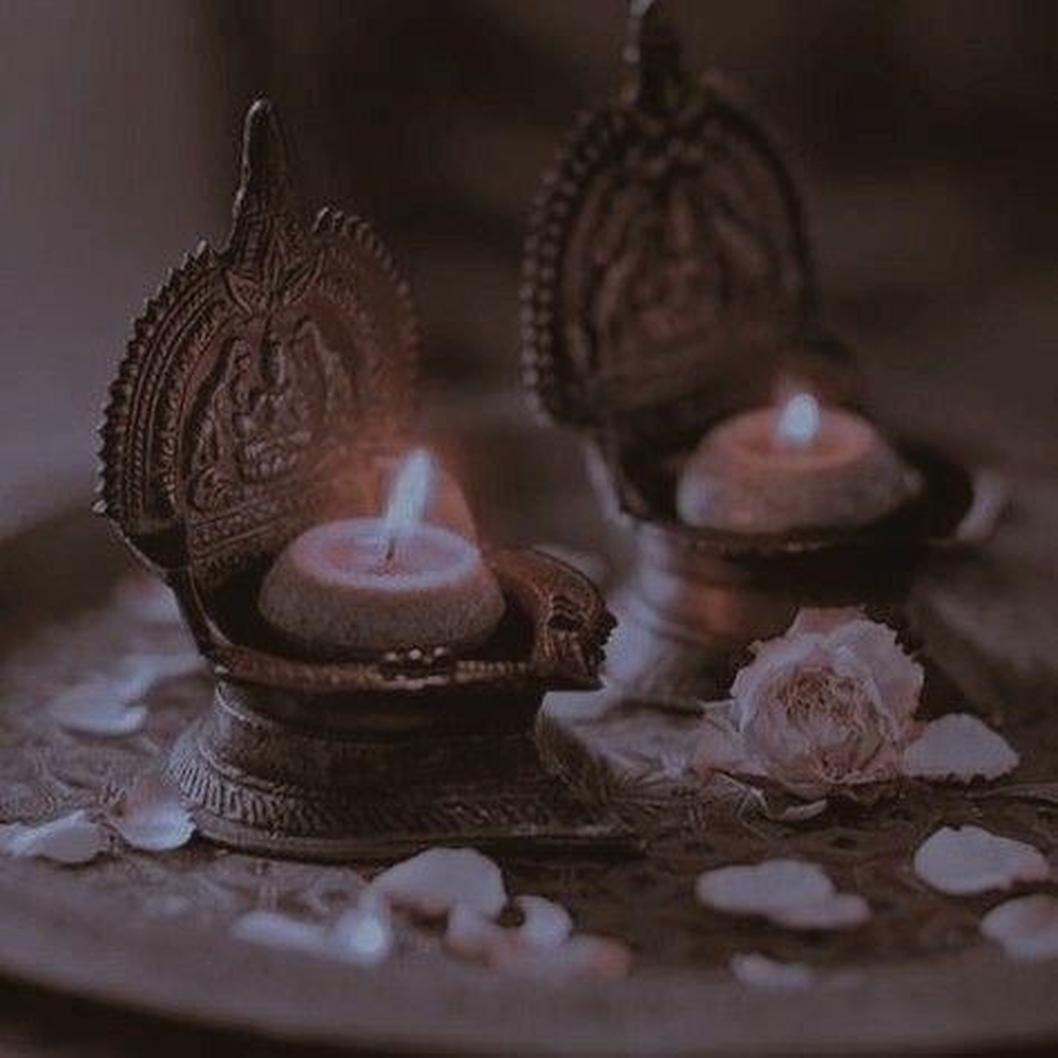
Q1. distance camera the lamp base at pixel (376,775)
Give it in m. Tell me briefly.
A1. The depth is 0.630 m.

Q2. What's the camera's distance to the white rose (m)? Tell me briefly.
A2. Looks like 0.651 m.

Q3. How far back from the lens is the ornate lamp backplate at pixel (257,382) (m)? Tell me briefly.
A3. 0.662 m.

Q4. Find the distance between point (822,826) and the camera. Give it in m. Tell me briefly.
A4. The depth is 0.650 m.

